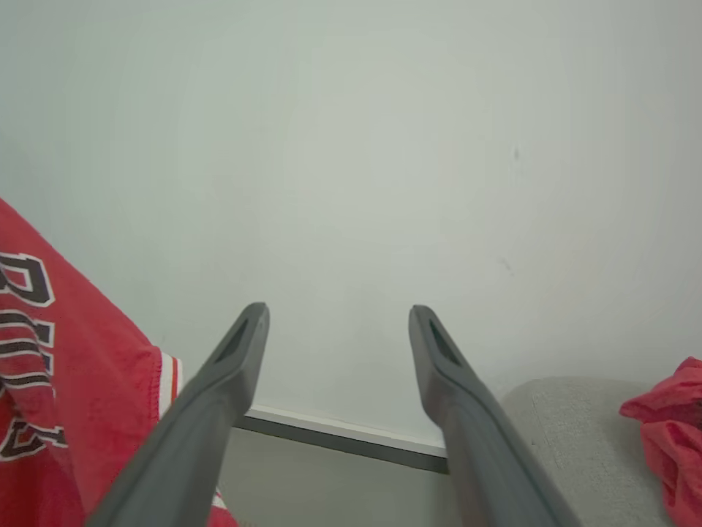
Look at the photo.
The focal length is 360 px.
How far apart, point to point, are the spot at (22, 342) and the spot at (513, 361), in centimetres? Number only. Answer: 62.8
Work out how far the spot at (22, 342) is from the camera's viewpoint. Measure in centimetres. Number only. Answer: 17.2
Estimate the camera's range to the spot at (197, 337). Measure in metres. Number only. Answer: 0.715
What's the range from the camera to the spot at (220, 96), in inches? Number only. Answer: 22.4
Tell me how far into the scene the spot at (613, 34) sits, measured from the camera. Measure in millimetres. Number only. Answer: 450
